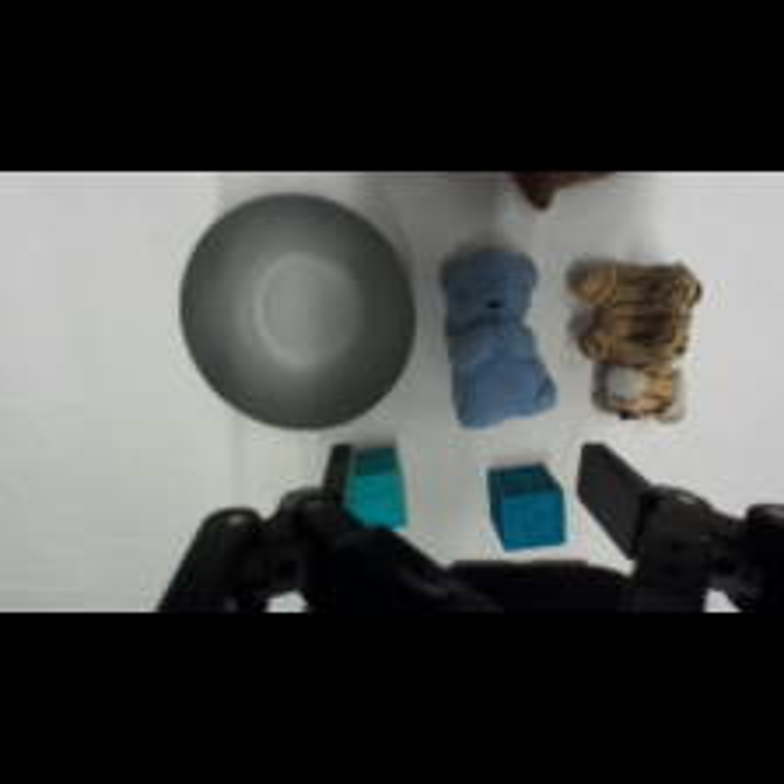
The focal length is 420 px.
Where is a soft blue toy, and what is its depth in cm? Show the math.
Location: (495, 337)
Opposite edges: (481, 246), (508, 419)
Size in the image = sqrt((508 - 481)**2 + (419 - 246)**2) = 175 px
Actual size ~ 13.9 cm
Distance = focal length * actual size / size in the image = 420 * 13.9 / 175 = 33.4 cm
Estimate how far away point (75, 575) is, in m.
0.44
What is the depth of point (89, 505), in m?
0.42
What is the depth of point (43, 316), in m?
0.37
